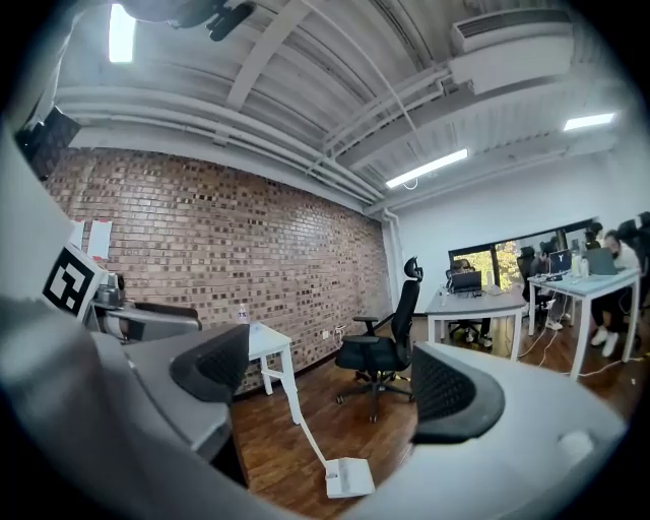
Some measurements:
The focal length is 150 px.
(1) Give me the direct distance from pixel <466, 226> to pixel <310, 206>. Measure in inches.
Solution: Estimated: 116.4 inches.
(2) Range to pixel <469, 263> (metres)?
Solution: Somewhere near 1.988 metres.
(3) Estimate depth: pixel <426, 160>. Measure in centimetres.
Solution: Roughly 215.2 centimetres from the viewpoint.
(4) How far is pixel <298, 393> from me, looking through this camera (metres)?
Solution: It's roughly 1.191 metres from the lens.
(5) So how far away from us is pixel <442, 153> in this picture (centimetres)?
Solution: Maybe 196.8 centimetres.
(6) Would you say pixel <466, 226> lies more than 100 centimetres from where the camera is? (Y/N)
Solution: Y.
